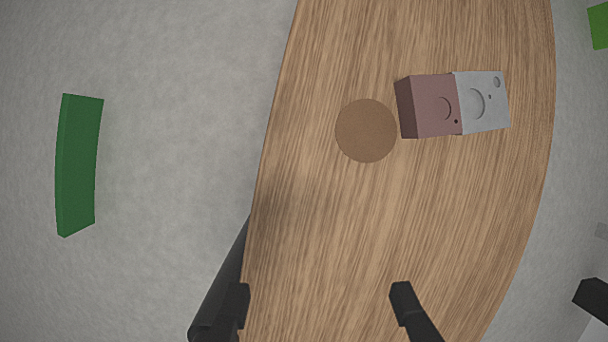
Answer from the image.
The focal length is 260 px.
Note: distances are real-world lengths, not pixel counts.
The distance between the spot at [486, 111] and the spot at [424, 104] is 0.123 m.
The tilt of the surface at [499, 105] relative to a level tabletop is 0°.
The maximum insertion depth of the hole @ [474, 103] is 0.006 m.
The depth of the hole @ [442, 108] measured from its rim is 0.004 m.
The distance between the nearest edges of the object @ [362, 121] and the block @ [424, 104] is 0.006 m.
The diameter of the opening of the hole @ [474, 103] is 0.044 m.
